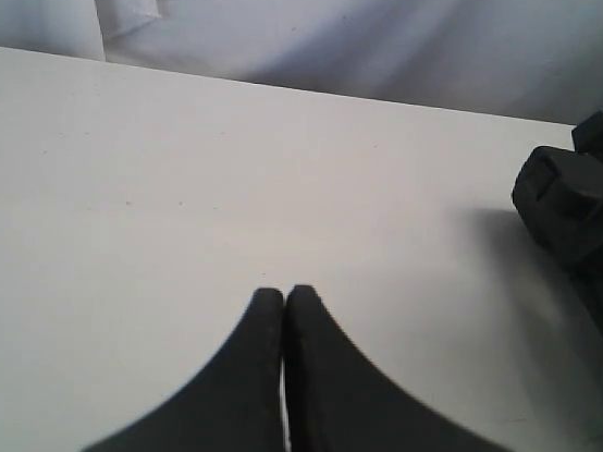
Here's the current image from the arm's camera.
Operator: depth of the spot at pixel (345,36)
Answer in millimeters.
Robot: About 826 millimeters.
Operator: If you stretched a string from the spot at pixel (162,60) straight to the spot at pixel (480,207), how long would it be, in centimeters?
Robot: About 60.1 centimeters.
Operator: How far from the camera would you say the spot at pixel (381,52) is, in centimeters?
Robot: About 84.0 centimeters.
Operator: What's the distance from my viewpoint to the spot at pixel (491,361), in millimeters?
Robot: About 355 millimeters.
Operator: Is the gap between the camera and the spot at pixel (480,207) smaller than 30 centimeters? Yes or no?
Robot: No.
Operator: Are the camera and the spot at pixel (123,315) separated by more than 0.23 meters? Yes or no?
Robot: Yes.
